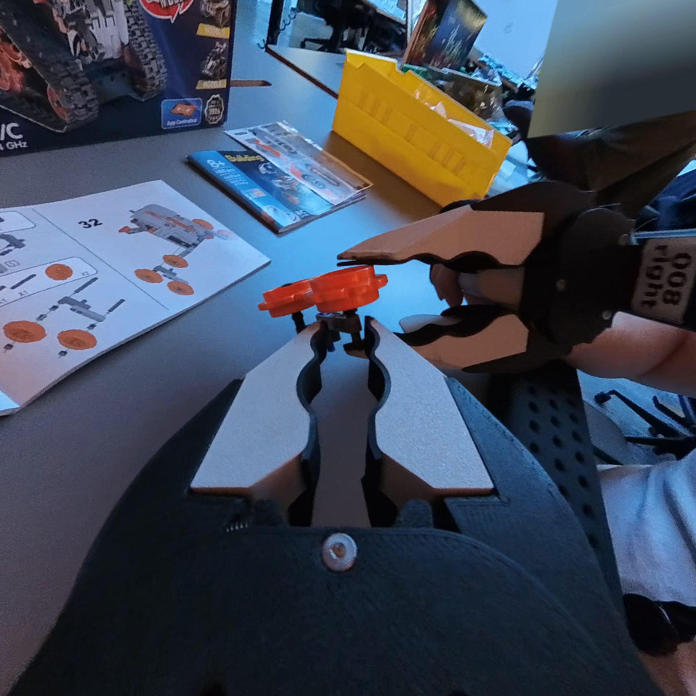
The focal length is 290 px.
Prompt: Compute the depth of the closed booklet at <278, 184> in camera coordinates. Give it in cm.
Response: 33.3 cm

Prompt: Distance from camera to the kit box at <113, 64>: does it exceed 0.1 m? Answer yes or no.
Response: Yes

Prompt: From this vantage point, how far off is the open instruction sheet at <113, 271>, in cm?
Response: 19.1 cm

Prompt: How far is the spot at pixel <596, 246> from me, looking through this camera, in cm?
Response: 15.1 cm

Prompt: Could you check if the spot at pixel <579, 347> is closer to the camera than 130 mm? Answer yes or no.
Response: No

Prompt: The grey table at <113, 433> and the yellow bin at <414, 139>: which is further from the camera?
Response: The yellow bin

